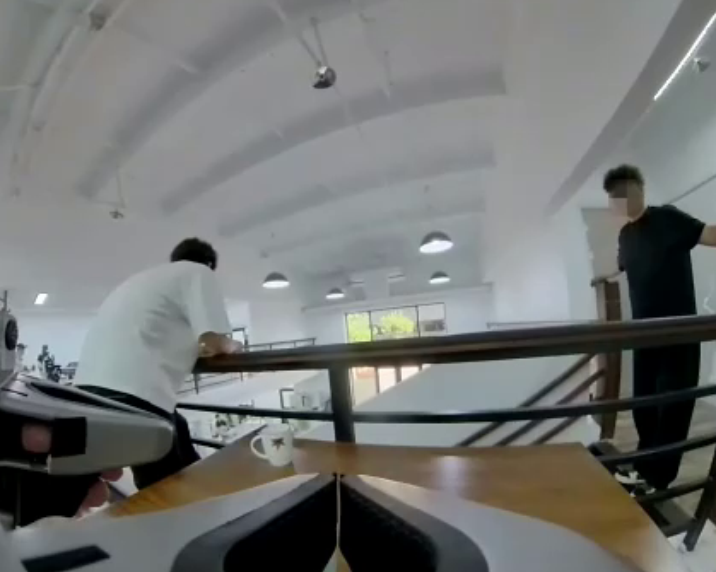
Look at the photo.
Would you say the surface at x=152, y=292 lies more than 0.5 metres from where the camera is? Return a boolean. true
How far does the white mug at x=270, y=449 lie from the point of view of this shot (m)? about 0.51 metres
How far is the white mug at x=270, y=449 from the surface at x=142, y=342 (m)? about 0.55 metres
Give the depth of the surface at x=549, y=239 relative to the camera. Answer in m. about 2.62 metres
